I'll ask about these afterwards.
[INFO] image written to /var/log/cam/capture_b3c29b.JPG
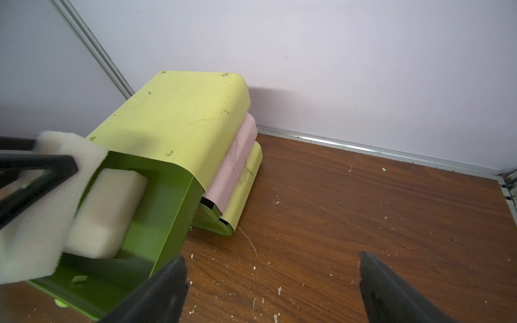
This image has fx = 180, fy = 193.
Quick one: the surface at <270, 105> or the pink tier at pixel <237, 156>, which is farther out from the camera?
The surface at <270, 105>.
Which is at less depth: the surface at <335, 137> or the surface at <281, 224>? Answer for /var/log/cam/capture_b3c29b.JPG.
The surface at <281, 224>.
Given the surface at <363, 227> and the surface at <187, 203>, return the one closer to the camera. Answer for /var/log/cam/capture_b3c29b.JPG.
The surface at <187, 203>.
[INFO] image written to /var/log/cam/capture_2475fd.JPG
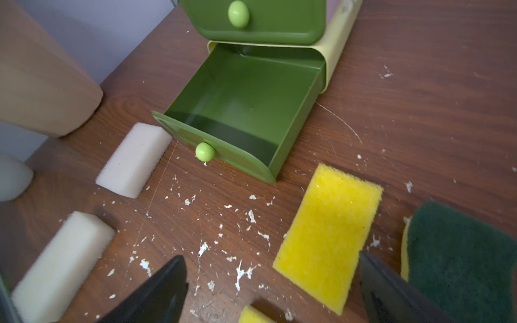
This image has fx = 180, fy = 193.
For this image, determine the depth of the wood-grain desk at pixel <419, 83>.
Approx. 26 centimeters.
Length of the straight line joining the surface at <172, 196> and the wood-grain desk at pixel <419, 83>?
Approx. 40 centimeters.
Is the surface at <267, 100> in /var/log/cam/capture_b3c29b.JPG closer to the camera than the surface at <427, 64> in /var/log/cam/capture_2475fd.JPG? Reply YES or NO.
NO.
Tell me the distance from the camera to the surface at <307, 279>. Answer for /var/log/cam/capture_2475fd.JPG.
Approx. 17 centimeters.
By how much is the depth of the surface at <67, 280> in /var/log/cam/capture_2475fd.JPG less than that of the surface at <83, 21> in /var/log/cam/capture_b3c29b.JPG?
29 centimeters.
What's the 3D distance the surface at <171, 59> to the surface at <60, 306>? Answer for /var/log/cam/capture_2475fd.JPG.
Approx. 51 centimeters.
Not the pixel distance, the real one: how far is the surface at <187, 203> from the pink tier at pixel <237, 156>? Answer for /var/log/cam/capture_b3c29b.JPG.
Approx. 14 centimeters.
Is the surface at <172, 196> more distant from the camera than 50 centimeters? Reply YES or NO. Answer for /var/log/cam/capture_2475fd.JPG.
NO.
